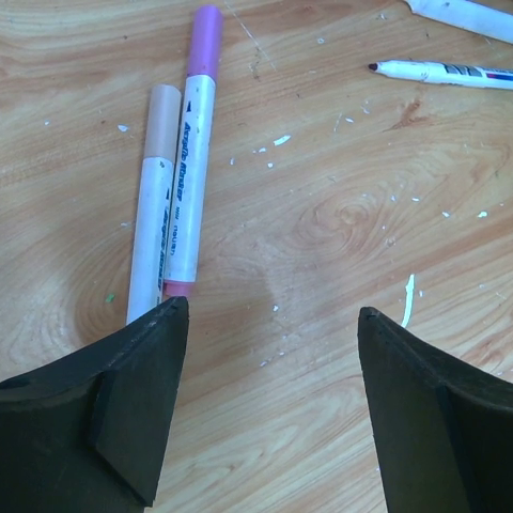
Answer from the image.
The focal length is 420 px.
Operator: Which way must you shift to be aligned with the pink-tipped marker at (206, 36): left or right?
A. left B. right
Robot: A
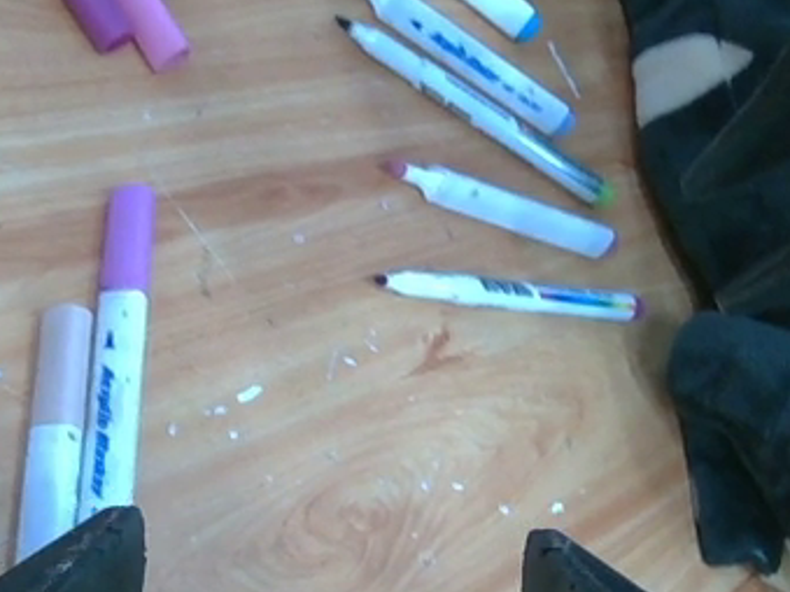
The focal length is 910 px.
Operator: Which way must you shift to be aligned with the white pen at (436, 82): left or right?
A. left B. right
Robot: B
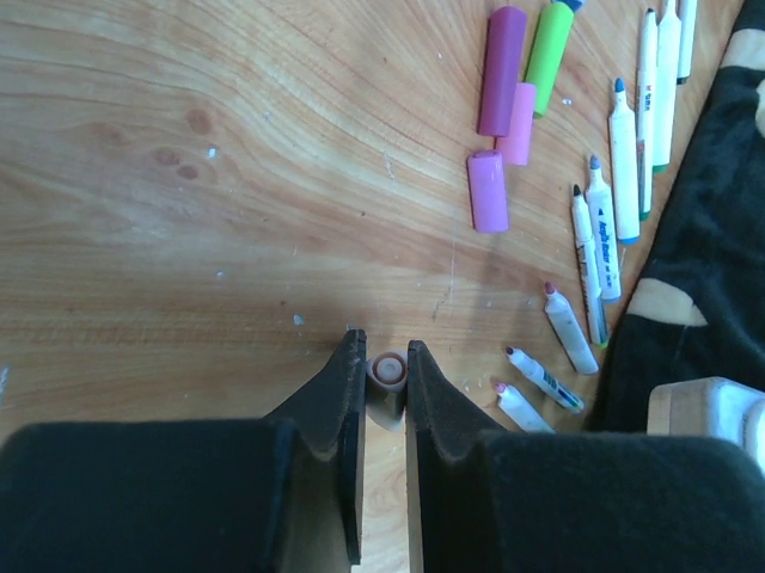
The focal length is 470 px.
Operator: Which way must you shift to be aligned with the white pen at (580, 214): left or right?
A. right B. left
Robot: A
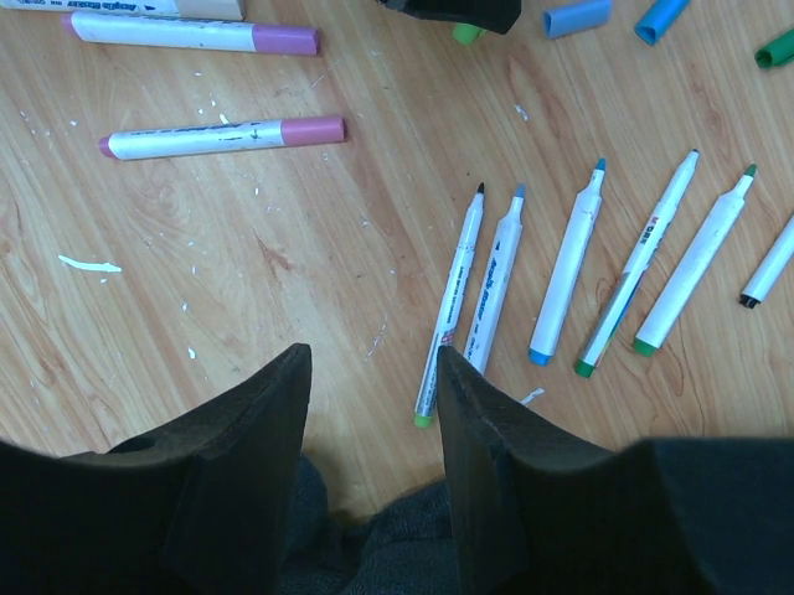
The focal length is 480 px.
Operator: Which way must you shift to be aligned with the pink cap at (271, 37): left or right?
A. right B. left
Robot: B
